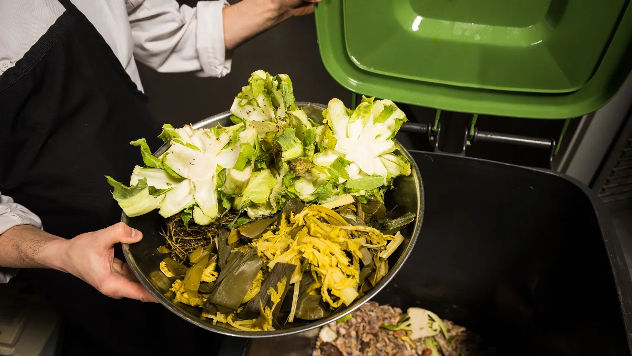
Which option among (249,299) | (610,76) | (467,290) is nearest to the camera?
(249,299)

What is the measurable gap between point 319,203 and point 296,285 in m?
0.15

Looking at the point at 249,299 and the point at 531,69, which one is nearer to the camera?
the point at 249,299

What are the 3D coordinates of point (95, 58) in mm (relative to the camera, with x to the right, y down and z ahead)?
(-541, -291, 929)

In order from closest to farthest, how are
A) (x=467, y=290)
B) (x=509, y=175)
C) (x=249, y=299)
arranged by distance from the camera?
(x=249, y=299) < (x=509, y=175) < (x=467, y=290)

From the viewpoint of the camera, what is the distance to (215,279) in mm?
625

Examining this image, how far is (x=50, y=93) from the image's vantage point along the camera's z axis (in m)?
0.86

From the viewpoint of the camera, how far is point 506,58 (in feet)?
2.73

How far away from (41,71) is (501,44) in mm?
1011

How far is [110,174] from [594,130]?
1431 millimetres

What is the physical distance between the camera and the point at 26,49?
807 mm

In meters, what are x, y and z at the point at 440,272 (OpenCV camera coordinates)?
(0.37, 0.28, 1.15)

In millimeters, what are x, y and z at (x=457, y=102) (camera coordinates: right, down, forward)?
(337, -180, 902)

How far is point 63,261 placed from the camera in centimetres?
71

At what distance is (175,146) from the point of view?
0.64 m

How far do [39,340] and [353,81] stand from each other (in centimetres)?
127

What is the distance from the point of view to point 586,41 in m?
0.76

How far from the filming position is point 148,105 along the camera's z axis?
1922 millimetres

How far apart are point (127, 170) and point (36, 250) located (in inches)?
12.5

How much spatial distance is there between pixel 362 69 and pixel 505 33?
1.06ft

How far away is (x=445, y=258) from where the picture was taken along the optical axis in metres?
1.12

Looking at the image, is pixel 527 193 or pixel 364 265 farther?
pixel 527 193

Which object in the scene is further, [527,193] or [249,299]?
[527,193]
